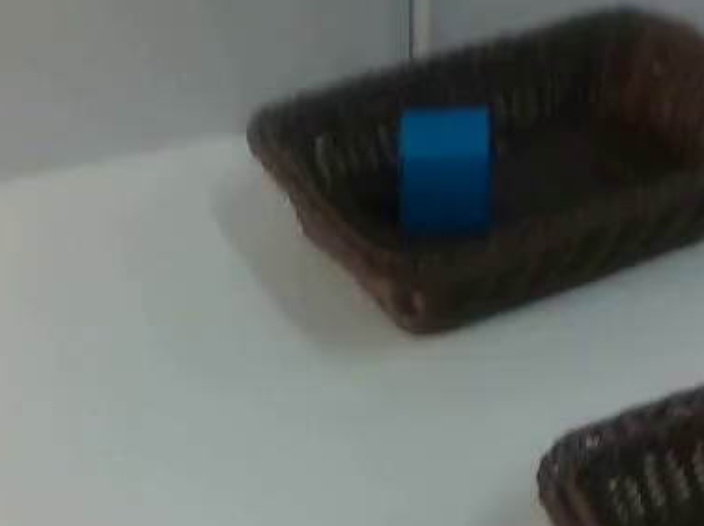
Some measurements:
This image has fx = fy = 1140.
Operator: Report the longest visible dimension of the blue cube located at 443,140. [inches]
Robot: Around 2.7 inches
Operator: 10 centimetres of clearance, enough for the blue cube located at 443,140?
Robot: Yes
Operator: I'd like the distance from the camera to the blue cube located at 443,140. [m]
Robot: Around 0.639 metres
